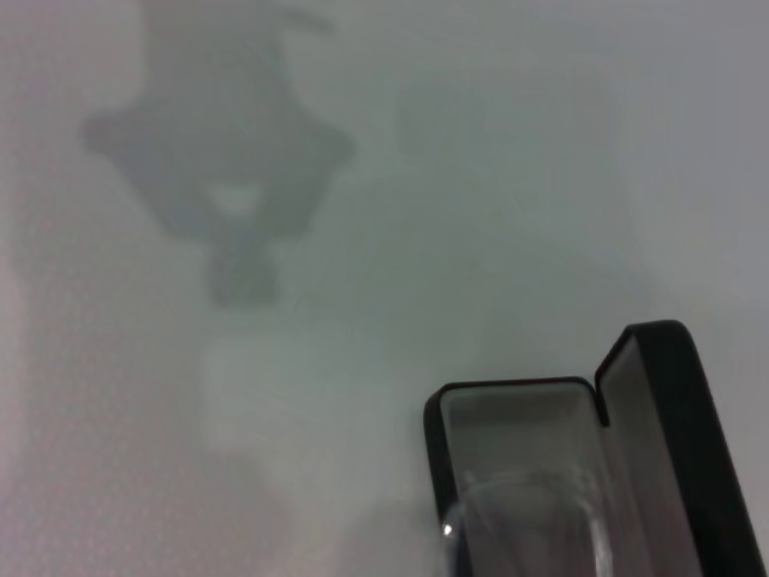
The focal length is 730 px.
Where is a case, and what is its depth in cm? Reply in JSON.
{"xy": [565, 477], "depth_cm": 26.2}
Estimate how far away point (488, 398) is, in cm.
26.0
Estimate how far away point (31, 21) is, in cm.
26.7
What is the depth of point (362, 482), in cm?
24.4
